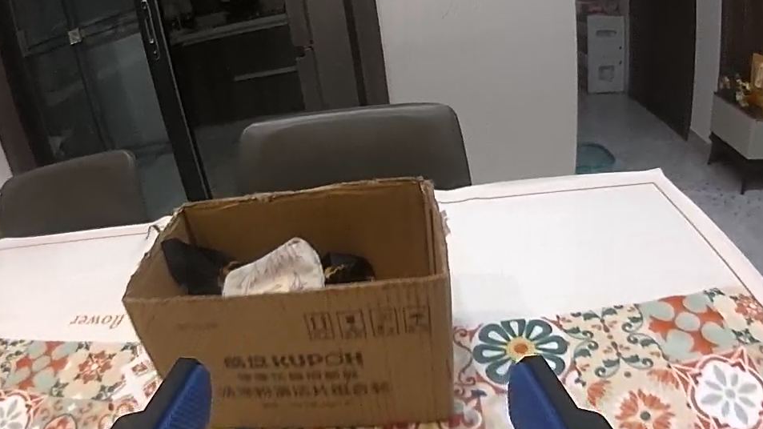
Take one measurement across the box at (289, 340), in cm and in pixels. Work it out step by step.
True span ≈ 20.3 cm
Opposite edges: (279, 193), (296, 426)
Span in the image = √((296 - 279)² + (426 - 193)²) = 234 px
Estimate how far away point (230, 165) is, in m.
2.96
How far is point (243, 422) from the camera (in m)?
0.39
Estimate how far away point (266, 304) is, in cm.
31.3
